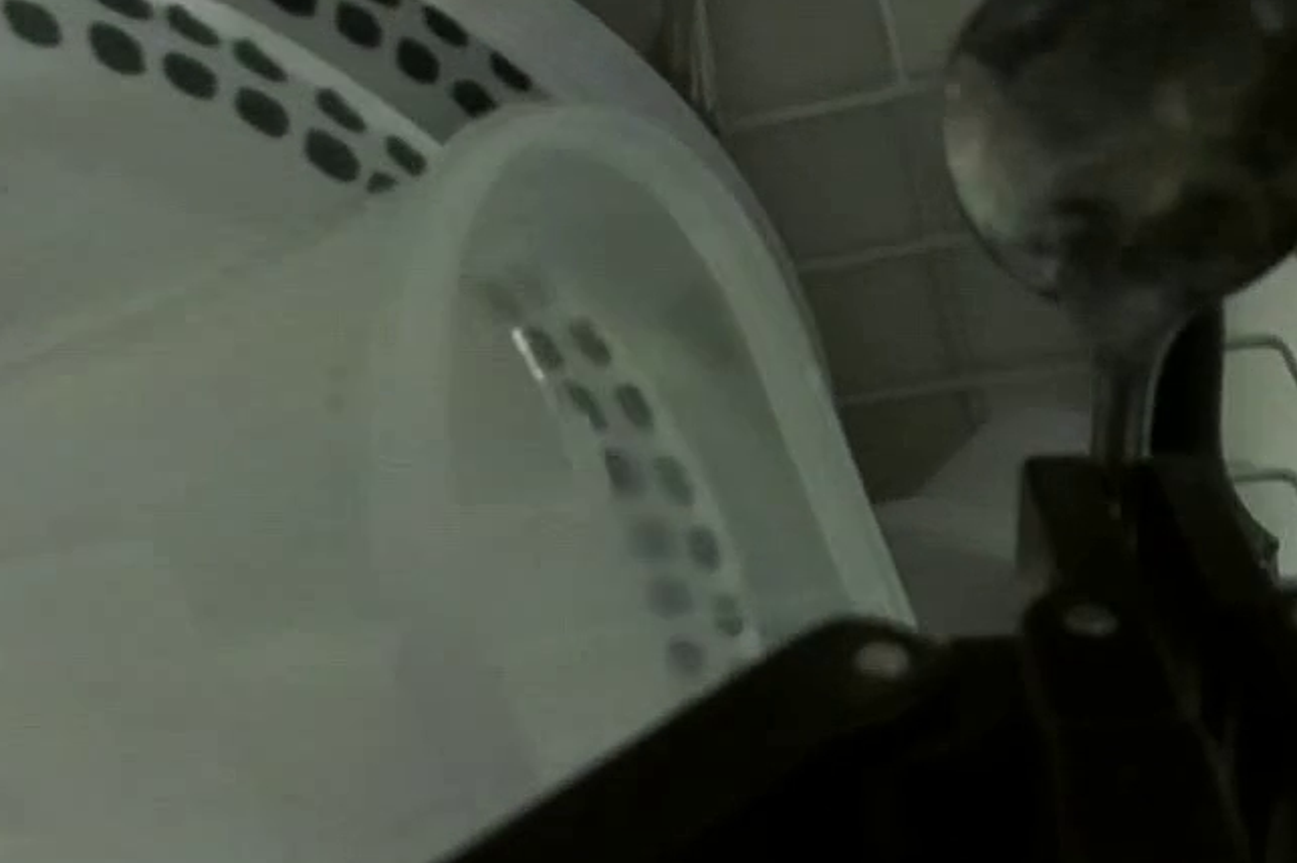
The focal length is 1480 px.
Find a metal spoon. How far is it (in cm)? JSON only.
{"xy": [1166, 55], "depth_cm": 15.6}
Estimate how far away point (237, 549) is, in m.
0.178
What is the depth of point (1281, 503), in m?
0.335
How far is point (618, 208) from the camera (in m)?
0.201
